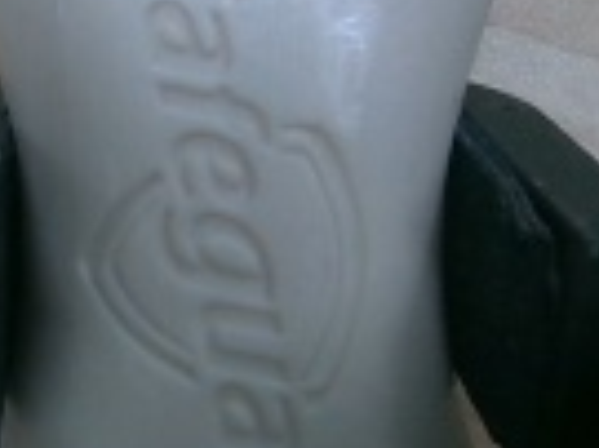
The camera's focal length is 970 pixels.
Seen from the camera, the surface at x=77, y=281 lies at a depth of 7.0 centimetres.
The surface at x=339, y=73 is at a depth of 6.9 centimetres.
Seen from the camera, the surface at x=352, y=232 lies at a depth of 7.1 centimetres.
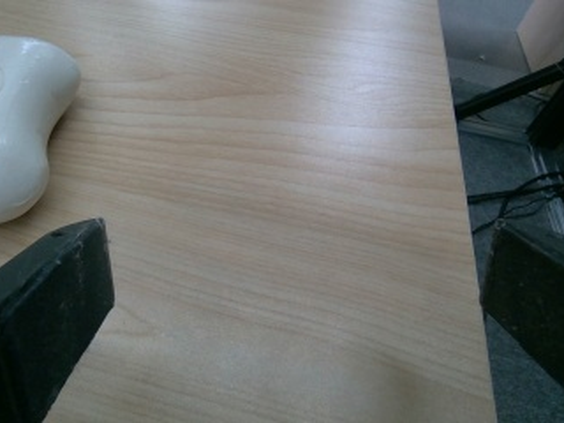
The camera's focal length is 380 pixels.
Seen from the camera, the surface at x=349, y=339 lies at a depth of 11.7 centimetres.
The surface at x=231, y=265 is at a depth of 12.9 centimetres.
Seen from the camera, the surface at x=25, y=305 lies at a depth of 5.7 centimetres.
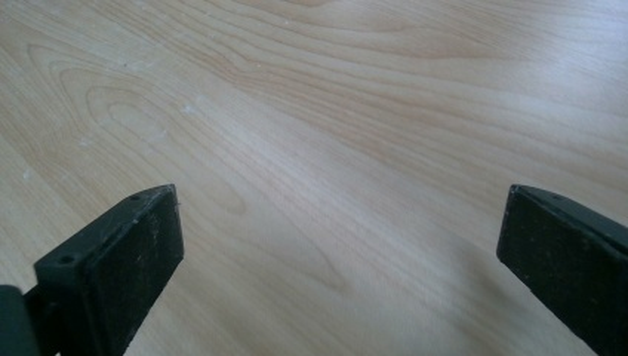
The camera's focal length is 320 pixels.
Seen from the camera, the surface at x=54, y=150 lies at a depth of 15.8 centimetres.
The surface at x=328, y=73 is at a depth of 15.9 centimetres.
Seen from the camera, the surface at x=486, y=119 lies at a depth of 13.3 centimetres.
